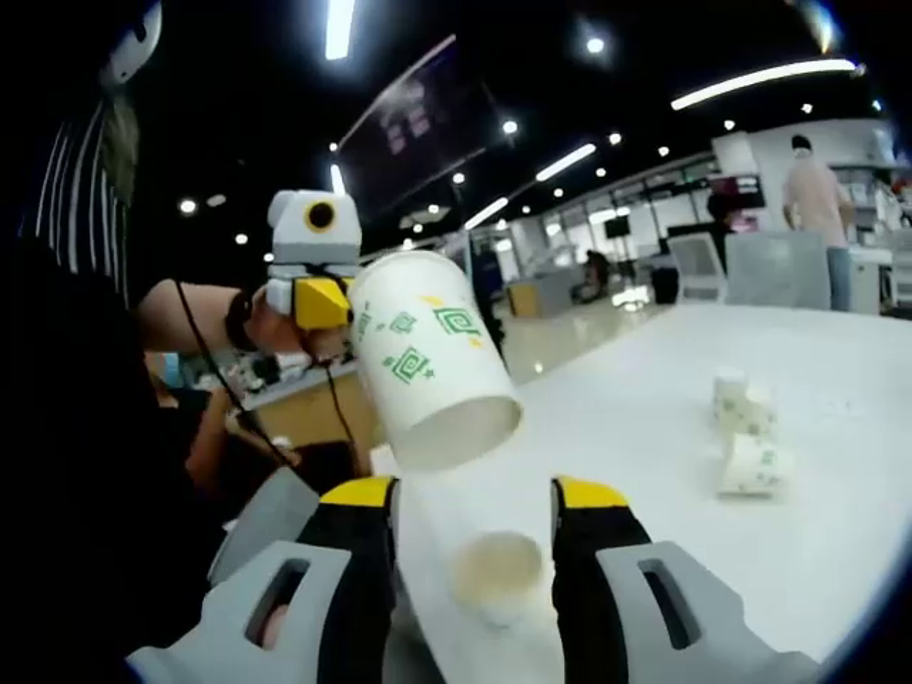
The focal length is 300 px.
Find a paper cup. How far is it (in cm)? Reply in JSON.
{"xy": [435, 376], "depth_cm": 10.6}
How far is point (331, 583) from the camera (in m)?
0.046
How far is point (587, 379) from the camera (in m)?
0.655
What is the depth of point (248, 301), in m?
0.256
